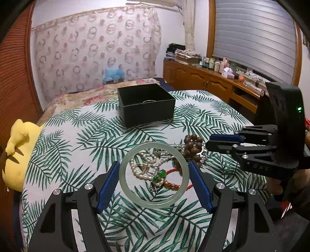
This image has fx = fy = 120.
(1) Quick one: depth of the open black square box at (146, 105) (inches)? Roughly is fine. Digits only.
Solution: 10
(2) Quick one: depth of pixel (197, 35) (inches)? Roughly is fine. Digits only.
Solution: 61
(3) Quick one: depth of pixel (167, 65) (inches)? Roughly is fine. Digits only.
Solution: 79
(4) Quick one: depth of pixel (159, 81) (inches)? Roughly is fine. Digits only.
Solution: 58
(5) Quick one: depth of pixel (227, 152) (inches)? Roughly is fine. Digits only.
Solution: 6
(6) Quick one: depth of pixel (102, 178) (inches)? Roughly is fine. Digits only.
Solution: 3
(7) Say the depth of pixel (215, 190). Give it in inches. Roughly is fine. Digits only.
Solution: 3
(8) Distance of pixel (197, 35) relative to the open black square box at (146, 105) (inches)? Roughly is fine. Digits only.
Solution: 89
